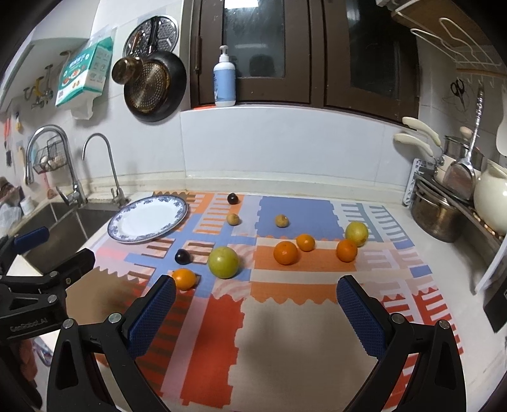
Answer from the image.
the green fruit at (222, 260) width estimate:
1.9 inches.
the orange at (285, 251)_width:
1.6 inches.
the green fruit at (222, 260) to the orange at (285, 251) straight line:
4.0 inches.
nearer of the plate at (148, 218) and the orange at (285, 251):
The orange.
